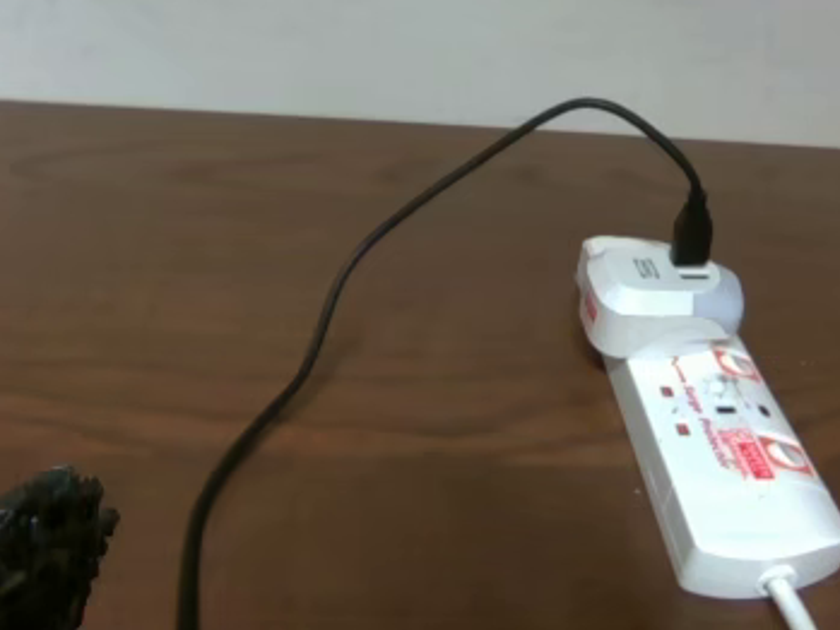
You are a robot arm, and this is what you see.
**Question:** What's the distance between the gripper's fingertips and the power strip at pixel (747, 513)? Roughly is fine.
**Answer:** 214 mm

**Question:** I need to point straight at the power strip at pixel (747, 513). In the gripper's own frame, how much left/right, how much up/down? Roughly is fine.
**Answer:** right: 99 mm, down: 129 mm

